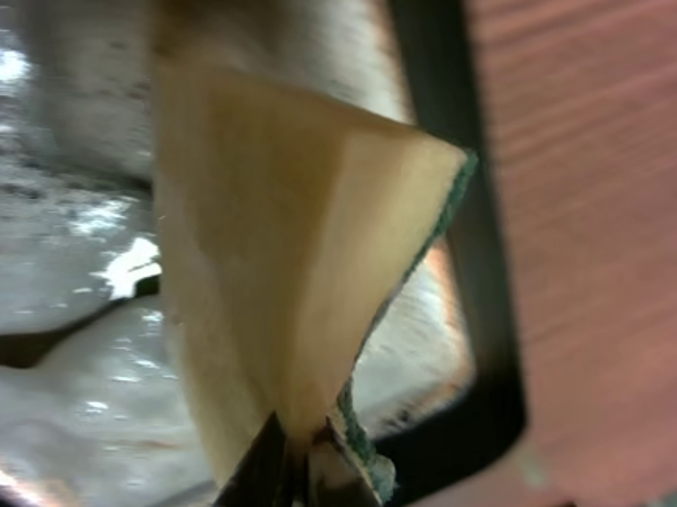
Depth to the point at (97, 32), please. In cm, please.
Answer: 10.4 centimeters
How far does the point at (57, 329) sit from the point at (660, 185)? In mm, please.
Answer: 214 millimeters
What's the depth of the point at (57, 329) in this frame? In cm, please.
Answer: 13.9 centimeters
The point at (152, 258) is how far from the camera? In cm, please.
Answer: 13.7 centimeters
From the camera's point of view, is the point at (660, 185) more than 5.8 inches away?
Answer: Yep
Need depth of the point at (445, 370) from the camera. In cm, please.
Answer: 20.8 centimeters
